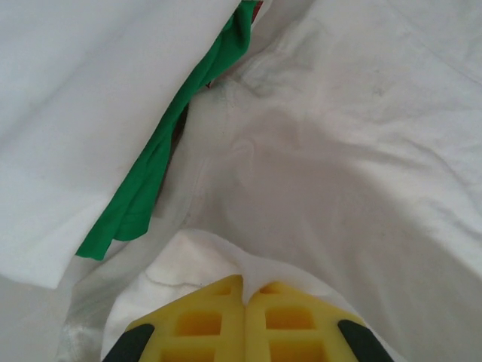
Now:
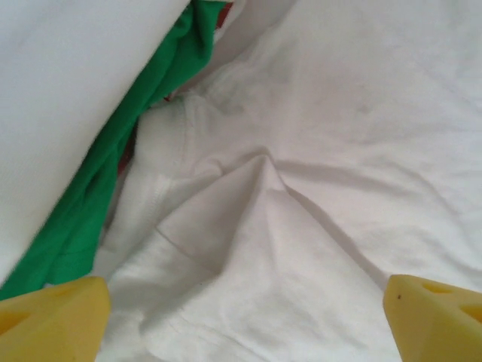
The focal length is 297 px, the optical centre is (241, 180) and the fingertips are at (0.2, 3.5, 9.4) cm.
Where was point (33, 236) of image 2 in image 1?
[116, 188]
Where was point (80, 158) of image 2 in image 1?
[155, 125]
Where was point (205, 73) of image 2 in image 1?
[239, 63]
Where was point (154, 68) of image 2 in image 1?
[208, 56]
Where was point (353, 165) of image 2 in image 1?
[369, 141]
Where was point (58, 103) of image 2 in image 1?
[143, 82]
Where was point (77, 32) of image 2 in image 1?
[160, 27]
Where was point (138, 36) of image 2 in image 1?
[204, 30]
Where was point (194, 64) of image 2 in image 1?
[236, 53]
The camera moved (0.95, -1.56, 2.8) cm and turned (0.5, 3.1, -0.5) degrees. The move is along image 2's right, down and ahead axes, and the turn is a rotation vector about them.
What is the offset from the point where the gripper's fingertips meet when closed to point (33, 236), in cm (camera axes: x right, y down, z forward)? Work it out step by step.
In image 1: (116, 188)
Lens distortion: small
With the camera's turn undone = (116, 188) rotated by (-0.5, -3.1, 0.5) degrees = (97, 190)
Shift in x = 97 - 33 = 64 px
Pixels from centre = 97 - 241 = -144 px
Depth = (focal length × move right - pixels from centre × move ahead) / shift = (297 × 0.95 - (-144) × 2.8) / 64 = (282.15 - (-403.2)) / 64 = 685.35 / 64 = 10.7 cm
Right of the camera = (x - centre x) × depth / focal length = (33 - 241) × 10.7 / 297 = -7.5 cm
Down from the camera = (y - centre y) × depth / focal length = (236 - 180) × 10.7 / 297 = 2.0 cm
Offset = (right, down, depth) - fingertips = (-7.5, 2.0, 10.7) - (0.2, 3.5, 9.4) = (-7.7, -1.5, 1.3) cm
If I closed now, would that point be between the fingertips? no
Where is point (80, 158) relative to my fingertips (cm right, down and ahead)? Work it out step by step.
In image 1: (155, 125)
Lens distortion: small
With the camera's turn undone = (155, 125) rotated by (-0.5, -3.1, 0.5) degrees = (138, 126)
Shift in x = 138 - 80 = 58 px
Pixels from centre = 138 - 241 = -103 px
Depth = (focal length × move right - pixels from centre × move ahead) / shift = (297 × 0.95 - (-103) × 2.8) / 58 = (282.15 - (-288.4)) / 58 = 570.55 / 58 = 9.8 cm
Right of the camera = (x - centre x) × depth / focal length = (80 - 241) × 9.8 / 297 = -5.3 cm
Down from the camera = (y - centre y) × depth / focal length = (158 - 180) × 9.8 / 297 = -0.7 cm
Offset = (right, down, depth) - fingertips = (-5.3, -0.7, 9.8) - (0.2, 3.5, 9.4) = (-5.5, -4.2, 0.4) cm
If I closed now, would that point be between the fingertips? no
